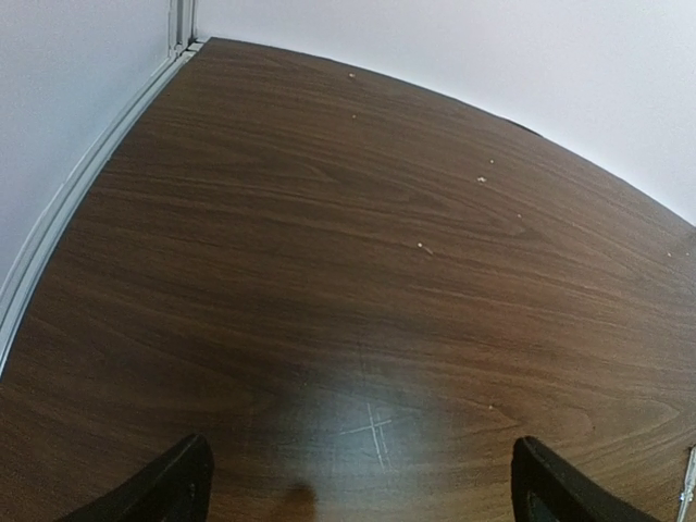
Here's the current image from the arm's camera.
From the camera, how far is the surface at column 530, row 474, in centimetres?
about 8.0 centimetres
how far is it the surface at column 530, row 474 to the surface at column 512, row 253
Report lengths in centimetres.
about 27.7 centimetres
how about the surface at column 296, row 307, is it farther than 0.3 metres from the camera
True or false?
false
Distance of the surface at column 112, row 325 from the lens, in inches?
about 7.5 inches
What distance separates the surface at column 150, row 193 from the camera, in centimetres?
about 24.9 centimetres
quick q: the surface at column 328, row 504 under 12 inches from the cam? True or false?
true
